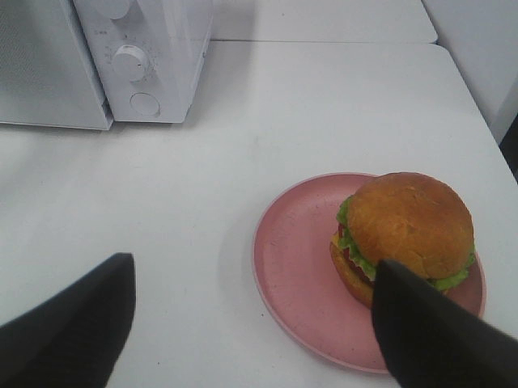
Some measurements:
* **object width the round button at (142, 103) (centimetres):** 3.4
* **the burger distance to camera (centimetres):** 29.8
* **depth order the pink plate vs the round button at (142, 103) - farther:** round button
